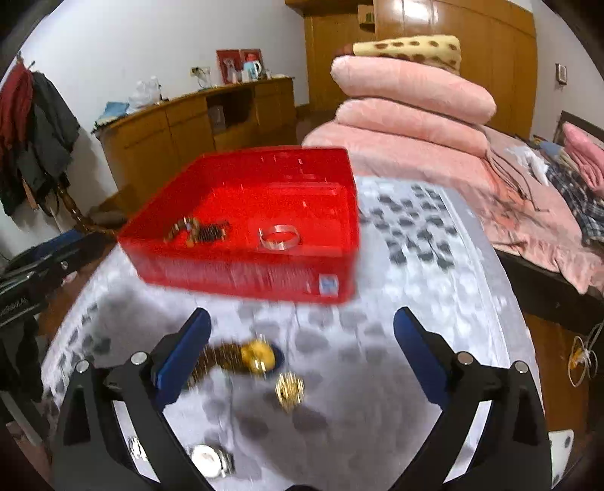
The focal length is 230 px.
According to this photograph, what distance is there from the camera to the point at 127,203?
1.428 metres

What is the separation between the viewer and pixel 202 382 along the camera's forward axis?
152 millimetres

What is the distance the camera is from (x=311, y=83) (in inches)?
125.33

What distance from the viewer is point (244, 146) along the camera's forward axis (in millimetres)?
1958

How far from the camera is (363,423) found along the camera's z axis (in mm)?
125

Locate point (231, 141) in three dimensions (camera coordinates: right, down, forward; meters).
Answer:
(-0.621, -0.925, 1.809)

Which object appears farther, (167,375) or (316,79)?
(316,79)

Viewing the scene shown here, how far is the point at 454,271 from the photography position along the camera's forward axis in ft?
0.719

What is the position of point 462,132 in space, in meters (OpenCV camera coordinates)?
(0.585, -0.425, 0.623)

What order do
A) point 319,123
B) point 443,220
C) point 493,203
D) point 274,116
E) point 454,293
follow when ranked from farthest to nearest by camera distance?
point 319,123 → point 274,116 → point 493,203 → point 443,220 → point 454,293

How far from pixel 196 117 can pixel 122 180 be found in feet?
2.377

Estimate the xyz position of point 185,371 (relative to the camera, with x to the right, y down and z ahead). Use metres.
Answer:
(-0.047, 0.049, 0.075)

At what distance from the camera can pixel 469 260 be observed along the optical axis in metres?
0.229

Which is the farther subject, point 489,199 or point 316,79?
point 316,79

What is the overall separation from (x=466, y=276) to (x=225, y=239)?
0.293m

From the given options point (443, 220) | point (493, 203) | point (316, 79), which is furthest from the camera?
point (316, 79)

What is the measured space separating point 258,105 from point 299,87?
1703 mm

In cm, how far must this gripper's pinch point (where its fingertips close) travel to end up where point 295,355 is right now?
6.5

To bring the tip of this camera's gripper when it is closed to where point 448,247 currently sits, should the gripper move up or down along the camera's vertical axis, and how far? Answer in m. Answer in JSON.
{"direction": "up", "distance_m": 0.037}

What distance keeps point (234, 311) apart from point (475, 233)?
32.3 cm

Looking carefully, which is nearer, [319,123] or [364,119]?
[364,119]

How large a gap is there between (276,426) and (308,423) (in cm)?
2.3

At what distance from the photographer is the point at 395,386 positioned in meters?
0.143

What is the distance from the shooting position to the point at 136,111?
1056mm

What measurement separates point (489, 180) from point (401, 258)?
1.992 feet

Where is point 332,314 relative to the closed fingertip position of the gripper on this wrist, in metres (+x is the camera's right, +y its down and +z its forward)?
(0.025, 0.022, 0.069)

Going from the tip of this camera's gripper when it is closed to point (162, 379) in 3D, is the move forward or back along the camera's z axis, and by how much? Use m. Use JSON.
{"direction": "back", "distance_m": 0.071}
